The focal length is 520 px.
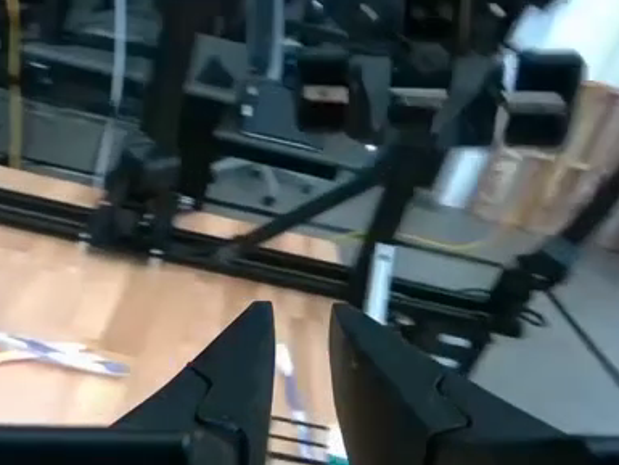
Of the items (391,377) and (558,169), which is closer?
(391,377)

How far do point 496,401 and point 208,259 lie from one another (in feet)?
2.428

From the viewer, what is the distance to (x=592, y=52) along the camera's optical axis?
3545mm

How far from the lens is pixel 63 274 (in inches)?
26.79

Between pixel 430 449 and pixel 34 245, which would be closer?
pixel 430 449

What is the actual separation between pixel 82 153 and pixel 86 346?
253.9cm

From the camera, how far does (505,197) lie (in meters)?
3.909

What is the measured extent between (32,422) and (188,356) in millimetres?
193

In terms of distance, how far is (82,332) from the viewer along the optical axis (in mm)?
601

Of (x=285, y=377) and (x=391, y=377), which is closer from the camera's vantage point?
(x=391, y=377)

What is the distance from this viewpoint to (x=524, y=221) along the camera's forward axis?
3.979m

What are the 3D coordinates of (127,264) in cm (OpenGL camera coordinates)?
(-26.9, -4.8, -74.4)

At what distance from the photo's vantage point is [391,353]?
0.082 m

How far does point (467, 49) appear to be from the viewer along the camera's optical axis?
0.376 meters

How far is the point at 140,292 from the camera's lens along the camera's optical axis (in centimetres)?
69.9

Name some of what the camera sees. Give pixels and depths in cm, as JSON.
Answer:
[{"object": "toothbrush", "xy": [293, 399], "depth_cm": 61.7}]

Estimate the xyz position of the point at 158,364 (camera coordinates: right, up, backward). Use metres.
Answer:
(-0.179, -0.155, -0.596)

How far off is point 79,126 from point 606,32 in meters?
3.395
